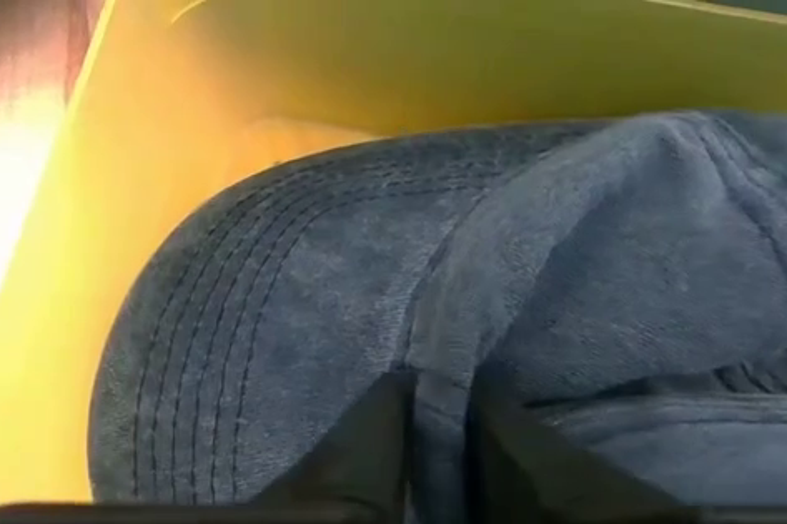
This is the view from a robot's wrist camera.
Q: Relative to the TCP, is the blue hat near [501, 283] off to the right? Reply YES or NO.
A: YES
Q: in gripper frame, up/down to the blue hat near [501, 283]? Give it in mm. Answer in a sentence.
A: Move 27 millimetres up.
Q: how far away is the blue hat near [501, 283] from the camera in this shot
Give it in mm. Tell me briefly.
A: Estimated at 93 millimetres.
